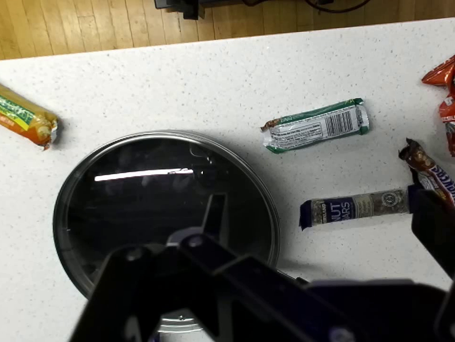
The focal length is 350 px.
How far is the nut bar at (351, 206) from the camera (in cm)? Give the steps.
Real size ≈ 14.7 cm
Edge pixels: (300, 215), (408, 198)
Size in the image = √((408 − 300)² + (215 − 198)²) = 109 px
Distance = focal length × real size / size in the image = 350 × 14.7 / 109 = 47.2 cm
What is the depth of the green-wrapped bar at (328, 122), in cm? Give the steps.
Real size ≈ 13.2 cm
Edge pixels: (263, 138), (367, 114)
Size in the image = √((367 − 263)² + (138 − 114)²) = 107 px
Distance = focal length × real size / size in the image = 350 × 13.2 / 107 = 43.2 cm
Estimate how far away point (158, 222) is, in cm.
48.5
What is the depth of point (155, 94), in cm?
43.5
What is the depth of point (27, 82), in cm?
42.8
